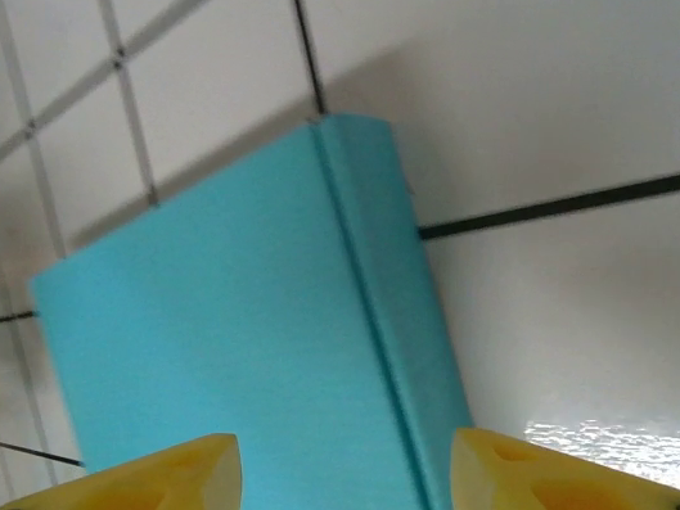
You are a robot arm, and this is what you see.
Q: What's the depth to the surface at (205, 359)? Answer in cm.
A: 16.6 cm.
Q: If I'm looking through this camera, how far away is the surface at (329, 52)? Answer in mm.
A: 153 mm.
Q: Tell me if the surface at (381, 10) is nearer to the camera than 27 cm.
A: Yes.
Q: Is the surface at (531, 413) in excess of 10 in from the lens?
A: No.
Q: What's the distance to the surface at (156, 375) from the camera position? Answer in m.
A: 0.186 m.
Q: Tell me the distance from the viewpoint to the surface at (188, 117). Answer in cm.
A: 19.7 cm.
